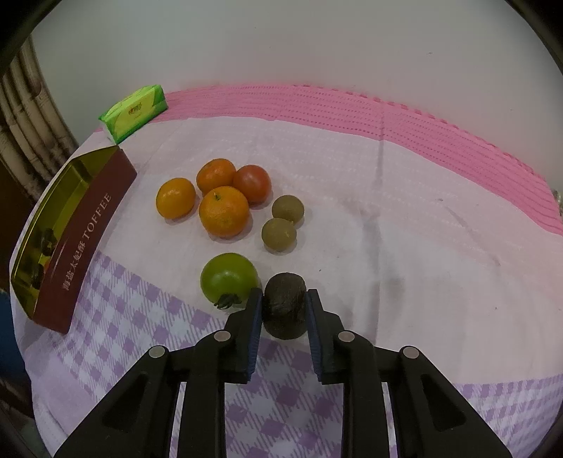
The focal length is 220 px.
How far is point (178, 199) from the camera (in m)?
0.17
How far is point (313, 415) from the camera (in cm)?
10.5
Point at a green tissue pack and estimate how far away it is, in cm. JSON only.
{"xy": [137, 109], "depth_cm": 28.9}
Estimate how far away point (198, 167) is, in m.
0.23
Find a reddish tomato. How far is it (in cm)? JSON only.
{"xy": [251, 180], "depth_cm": 17.3}
